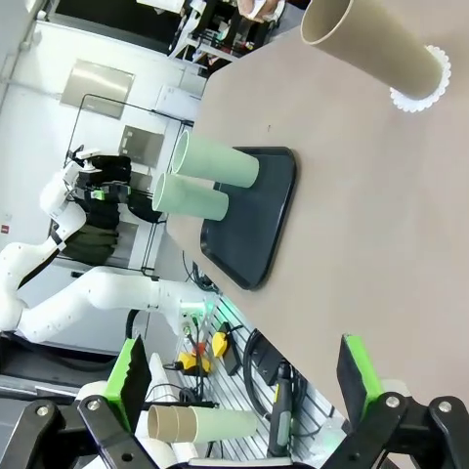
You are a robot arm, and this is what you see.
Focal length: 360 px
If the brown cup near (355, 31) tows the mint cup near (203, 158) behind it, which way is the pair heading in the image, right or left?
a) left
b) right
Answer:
b
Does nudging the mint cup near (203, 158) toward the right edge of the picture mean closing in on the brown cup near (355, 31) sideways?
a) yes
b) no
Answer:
a
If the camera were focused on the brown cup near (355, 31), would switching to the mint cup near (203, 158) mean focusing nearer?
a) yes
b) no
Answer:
b
